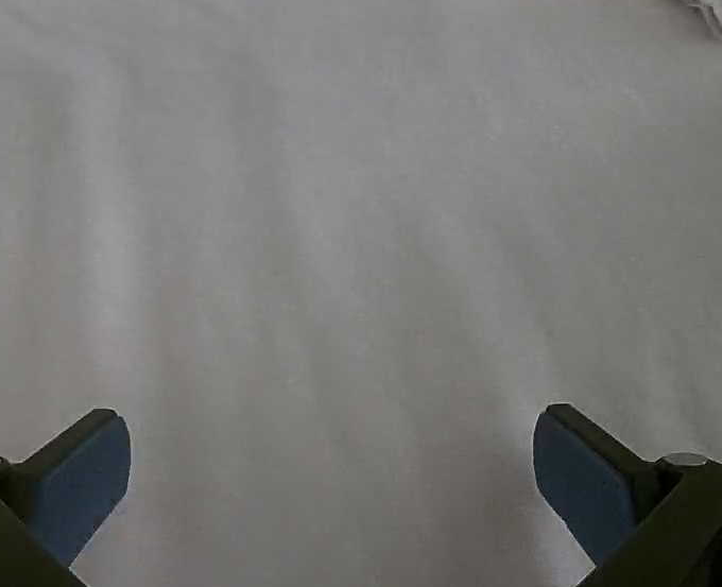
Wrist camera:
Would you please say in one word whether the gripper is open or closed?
Open
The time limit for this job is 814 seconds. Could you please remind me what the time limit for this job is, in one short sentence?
The time limit for this job is 814 seconds.
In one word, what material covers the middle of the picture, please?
Fabric
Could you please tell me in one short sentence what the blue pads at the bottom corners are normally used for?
They are normally used for gripping objects.
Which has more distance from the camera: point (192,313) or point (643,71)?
point (643,71)
